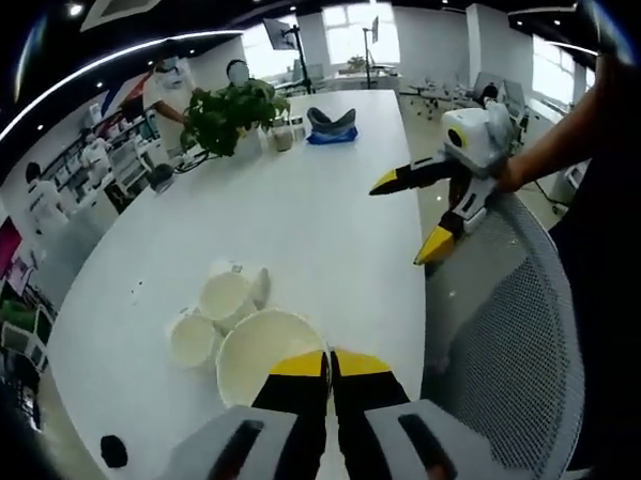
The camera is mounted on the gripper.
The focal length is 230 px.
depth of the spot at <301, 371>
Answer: 8.6 centimeters
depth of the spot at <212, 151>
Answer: 70.0 centimeters
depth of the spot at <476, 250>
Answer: 26.5 centimeters
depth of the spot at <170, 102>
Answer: 106.3 centimeters
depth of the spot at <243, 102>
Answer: 60.0 centimeters
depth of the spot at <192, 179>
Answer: 78.3 centimeters
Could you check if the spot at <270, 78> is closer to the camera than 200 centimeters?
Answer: no
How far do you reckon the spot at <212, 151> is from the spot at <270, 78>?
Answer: 530.7 centimeters
